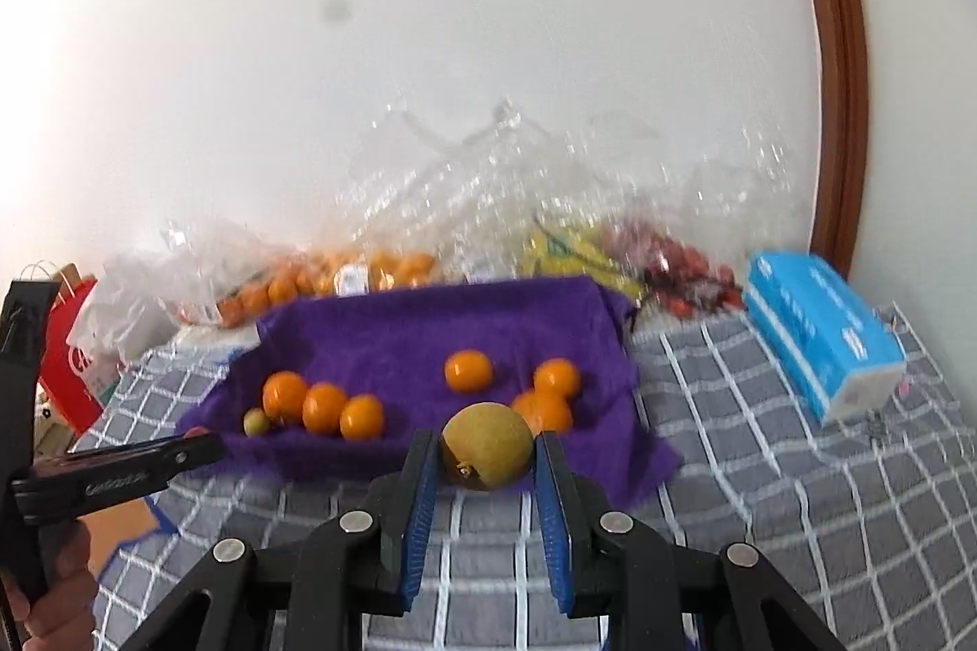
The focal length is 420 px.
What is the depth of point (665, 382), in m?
0.309
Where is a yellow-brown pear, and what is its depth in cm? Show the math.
Position in the image: (487, 447)
Endpoints: (441, 446), (533, 446)
Size in pixels = 533 - 441 = 92 px
Real size: about 2.5 cm
Depth = focal length * real size / size in pixels = 420 * 2.5 / 92 = 11.4 cm
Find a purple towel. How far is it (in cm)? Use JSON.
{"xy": [410, 336], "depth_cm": 40.7}
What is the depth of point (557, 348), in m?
0.358
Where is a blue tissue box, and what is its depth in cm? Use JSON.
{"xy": [828, 336], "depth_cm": 22.9}
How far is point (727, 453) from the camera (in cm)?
24.3
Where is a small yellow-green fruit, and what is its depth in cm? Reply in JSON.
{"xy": [256, 421], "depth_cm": 30.3}
